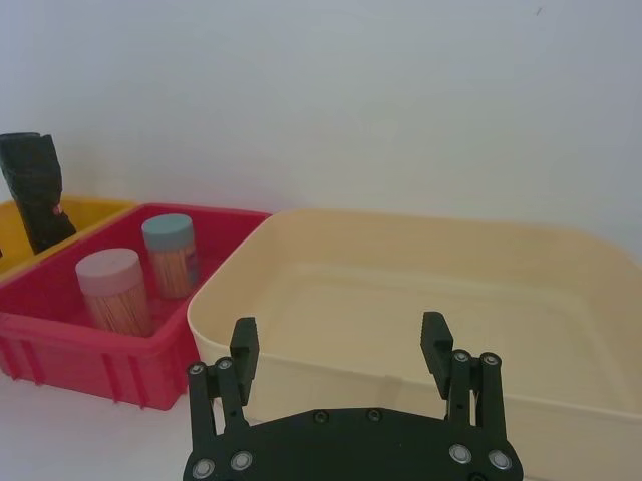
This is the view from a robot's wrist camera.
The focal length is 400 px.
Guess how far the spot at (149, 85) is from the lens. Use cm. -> 44.9 cm
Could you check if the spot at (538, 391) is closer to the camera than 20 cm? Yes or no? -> no
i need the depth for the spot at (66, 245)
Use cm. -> 39.2 cm
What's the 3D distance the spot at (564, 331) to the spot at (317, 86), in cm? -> 34.7 cm
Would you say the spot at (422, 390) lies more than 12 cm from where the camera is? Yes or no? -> yes
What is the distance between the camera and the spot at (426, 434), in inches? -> 4.1 in
